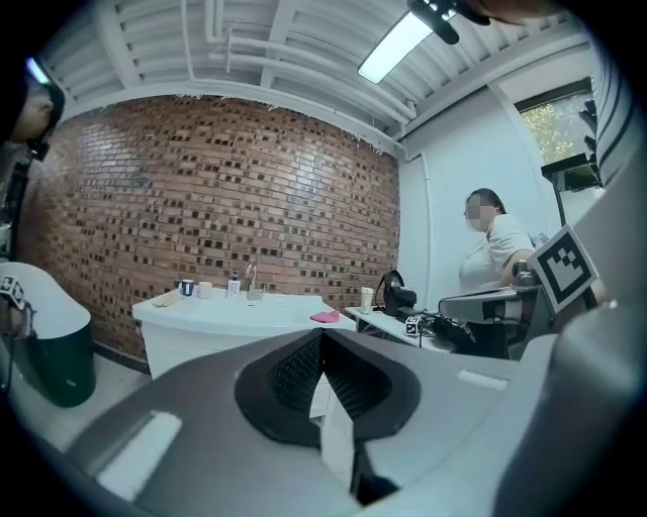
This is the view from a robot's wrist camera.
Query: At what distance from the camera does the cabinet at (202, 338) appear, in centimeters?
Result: 48.7 centimeters
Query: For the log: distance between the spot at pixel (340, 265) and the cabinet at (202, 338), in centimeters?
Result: 107.4 centimeters
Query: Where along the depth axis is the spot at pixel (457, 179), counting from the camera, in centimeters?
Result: 105.3 centimeters
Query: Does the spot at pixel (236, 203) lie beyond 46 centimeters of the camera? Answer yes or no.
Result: yes
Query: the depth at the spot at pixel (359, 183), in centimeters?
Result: 143.0 centimeters
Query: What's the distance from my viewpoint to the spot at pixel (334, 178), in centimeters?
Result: 131.0 centimeters
